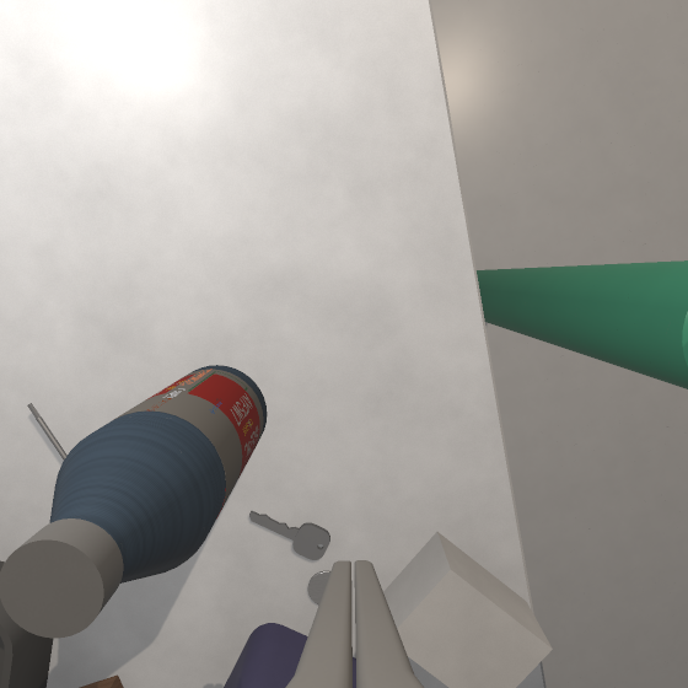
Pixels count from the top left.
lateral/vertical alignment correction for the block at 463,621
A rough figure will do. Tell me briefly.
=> Jog 0.07 meters right and 0.12 meters down.
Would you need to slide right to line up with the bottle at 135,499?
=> no
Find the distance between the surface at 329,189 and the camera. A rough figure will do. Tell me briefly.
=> Approximately 0.32 meters.
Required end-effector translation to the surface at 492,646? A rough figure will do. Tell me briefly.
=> The move is 0.08 meters right, 0.13 meters down and 0.13 meters forward.
